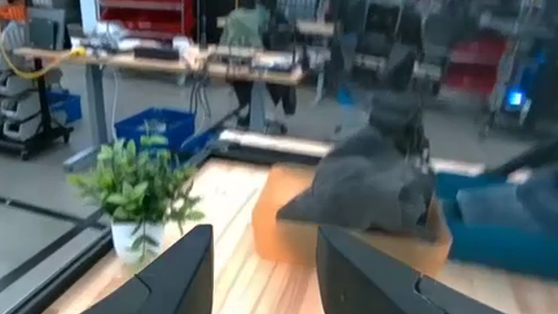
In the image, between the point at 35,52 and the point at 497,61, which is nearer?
the point at 35,52

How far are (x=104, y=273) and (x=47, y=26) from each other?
2467mm

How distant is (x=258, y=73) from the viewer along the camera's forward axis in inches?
84.60

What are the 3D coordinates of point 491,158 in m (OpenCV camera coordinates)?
(1.527, 0.013, 3.236)

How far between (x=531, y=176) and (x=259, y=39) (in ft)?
8.05

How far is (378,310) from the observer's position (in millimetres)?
72

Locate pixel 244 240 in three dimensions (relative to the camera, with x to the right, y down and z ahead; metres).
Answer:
(-0.053, 0.125, 0.617)

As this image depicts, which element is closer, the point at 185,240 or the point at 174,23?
the point at 185,240

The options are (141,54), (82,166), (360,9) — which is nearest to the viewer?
(360,9)

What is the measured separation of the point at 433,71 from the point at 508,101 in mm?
3599

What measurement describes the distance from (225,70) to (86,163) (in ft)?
4.58

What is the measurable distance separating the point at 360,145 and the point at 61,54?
234.0cm

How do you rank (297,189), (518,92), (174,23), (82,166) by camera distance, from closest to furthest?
(297,189)
(82,166)
(518,92)
(174,23)

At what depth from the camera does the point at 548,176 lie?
25.38 inches

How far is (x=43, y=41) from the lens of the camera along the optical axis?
2489mm

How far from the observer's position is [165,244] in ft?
1.77

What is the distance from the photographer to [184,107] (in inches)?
138.84

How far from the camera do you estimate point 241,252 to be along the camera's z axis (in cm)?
59.2

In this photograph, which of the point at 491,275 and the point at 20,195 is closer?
the point at 491,275

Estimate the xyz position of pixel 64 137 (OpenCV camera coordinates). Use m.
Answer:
(-1.762, -0.163, 3.258)

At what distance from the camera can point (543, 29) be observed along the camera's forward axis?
3548 mm

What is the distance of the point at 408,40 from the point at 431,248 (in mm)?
258

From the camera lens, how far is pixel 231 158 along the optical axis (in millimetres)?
896
